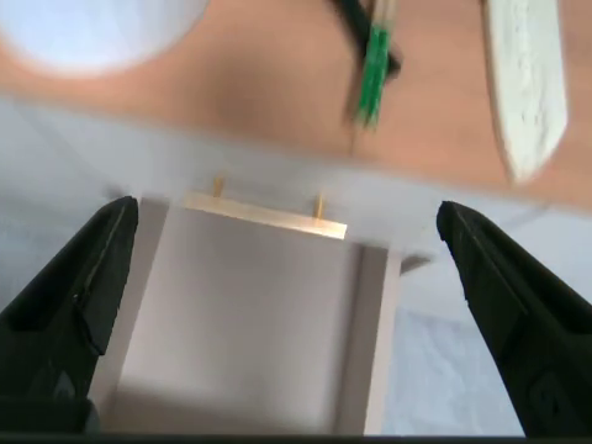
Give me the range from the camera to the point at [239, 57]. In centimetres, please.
About 24.1 centimetres from the camera.
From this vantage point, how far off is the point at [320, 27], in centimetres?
25.5 centimetres from the camera.
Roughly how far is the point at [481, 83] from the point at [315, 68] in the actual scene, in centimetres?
10.4 centimetres or so.
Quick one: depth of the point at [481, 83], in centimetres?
Somewhere near 25.8 centimetres.
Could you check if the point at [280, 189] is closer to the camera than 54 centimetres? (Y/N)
Y
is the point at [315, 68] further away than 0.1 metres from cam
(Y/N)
Y
